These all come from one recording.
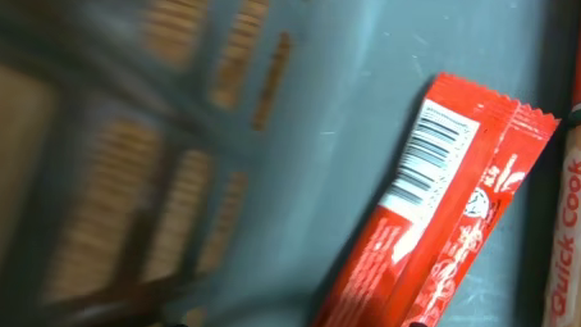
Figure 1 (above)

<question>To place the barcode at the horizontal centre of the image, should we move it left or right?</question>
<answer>left</answer>
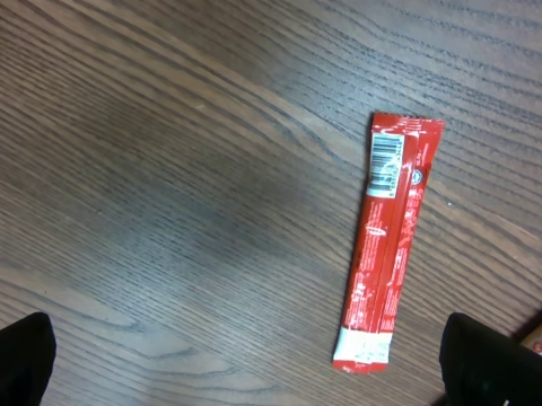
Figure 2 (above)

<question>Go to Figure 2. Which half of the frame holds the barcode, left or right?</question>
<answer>right</answer>
